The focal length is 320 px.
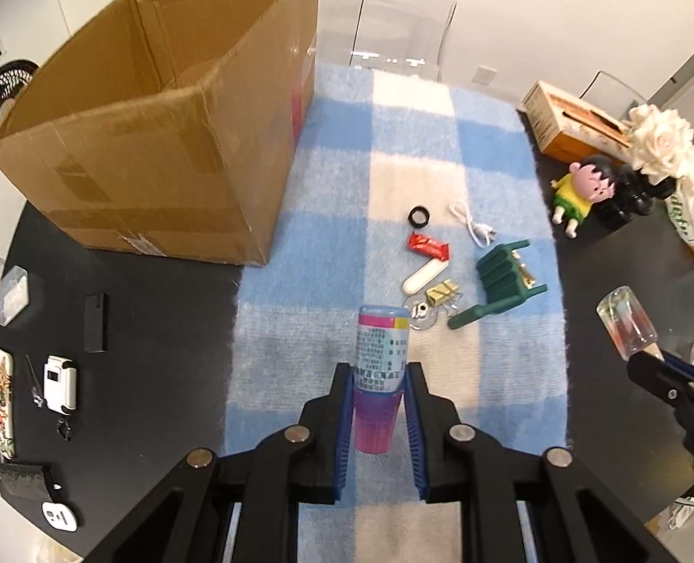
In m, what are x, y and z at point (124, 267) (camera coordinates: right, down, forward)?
(-0.267, -0.018, 0.316)

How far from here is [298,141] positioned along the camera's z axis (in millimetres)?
380

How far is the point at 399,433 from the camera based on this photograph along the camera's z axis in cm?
28.7

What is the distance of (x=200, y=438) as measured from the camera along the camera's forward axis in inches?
10.54

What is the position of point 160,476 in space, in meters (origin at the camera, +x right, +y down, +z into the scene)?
(-0.203, 0.200, 0.249)

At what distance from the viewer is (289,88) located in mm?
259

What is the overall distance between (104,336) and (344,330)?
0.28 metres

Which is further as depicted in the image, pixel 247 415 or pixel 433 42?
pixel 433 42

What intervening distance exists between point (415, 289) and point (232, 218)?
195 mm

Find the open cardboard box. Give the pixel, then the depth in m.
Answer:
(162, 128), 0.134 m

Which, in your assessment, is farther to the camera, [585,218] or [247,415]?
[585,218]

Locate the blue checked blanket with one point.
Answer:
[319,206]

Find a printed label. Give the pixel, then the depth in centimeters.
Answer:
[380, 362], 10.8 centimeters

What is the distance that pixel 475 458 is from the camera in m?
0.07

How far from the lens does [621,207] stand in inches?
14.40

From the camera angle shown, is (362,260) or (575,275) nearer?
(362,260)

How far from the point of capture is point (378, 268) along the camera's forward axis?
0.34 meters

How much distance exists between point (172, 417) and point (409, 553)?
0.931 feet

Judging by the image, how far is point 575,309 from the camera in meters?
0.35

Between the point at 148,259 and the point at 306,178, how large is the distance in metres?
0.21
